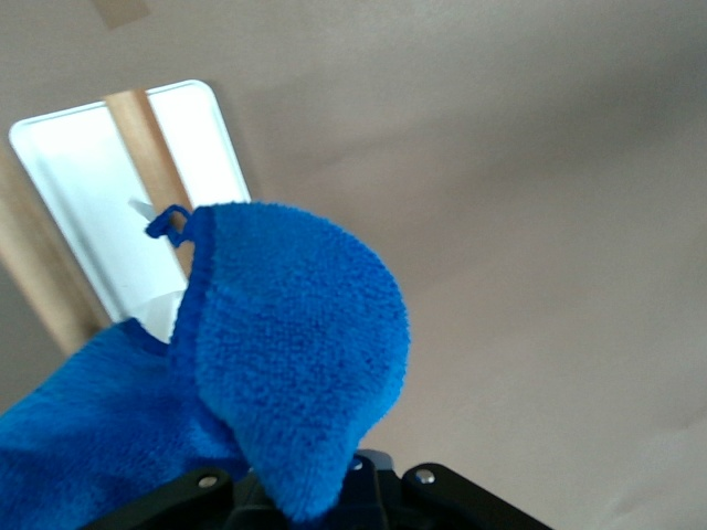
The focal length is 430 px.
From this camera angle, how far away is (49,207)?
0.239 m

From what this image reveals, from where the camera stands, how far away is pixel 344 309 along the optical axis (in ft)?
0.333

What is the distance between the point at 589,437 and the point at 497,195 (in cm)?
33.6

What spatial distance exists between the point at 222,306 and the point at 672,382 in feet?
1.916

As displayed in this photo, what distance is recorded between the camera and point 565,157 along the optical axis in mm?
340

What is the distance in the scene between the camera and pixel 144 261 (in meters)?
0.266

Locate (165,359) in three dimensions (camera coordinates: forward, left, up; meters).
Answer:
(0.152, 0.068, -0.032)

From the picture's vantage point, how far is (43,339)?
0.869 ft

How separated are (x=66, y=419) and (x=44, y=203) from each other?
0.164 metres

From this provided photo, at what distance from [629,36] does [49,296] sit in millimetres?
399

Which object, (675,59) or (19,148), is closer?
(19,148)

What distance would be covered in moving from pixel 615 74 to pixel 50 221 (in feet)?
1.327

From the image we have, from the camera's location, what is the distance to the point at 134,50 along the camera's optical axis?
0.228m

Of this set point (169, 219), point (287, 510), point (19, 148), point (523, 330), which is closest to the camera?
point (287, 510)

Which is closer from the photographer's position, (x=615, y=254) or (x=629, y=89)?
(x=629, y=89)

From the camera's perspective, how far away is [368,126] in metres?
0.282

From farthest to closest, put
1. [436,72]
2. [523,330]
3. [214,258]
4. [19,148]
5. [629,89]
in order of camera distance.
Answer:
[523,330] > [629,89] > [436,72] > [19,148] > [214,258]

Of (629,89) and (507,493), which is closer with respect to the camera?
(629,89)

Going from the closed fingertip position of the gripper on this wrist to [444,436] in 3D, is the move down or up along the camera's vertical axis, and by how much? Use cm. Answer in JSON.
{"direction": "down", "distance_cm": 9.9}

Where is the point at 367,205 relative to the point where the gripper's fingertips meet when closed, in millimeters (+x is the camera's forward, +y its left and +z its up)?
(138, -18, 107)

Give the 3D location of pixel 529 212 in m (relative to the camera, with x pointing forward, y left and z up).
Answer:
(0.349, -0.141, 0.047)

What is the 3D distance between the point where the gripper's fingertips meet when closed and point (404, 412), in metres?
0.235

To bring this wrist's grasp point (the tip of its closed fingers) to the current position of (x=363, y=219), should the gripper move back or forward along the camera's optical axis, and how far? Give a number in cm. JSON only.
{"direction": "forward", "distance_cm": 14.0}

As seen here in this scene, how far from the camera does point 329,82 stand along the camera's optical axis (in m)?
0.265

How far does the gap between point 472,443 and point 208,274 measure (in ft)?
1.306

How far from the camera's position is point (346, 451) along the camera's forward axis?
0.089 m

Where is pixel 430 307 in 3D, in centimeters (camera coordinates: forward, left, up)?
(35.1, -6.0, -3.1)
